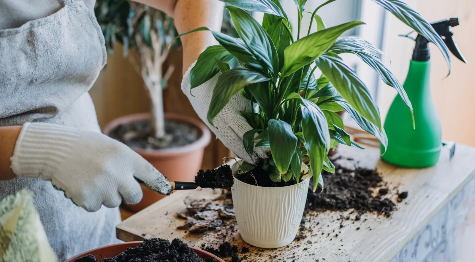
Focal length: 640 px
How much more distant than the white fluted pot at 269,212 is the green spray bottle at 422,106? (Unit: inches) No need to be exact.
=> About 9 in
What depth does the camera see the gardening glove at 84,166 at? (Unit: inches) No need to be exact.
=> About 32 in
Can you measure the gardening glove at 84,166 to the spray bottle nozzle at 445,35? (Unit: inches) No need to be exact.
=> About 25 in
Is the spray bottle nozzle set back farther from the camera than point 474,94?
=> No
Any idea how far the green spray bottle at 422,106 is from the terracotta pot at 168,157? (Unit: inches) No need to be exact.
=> About 26 in
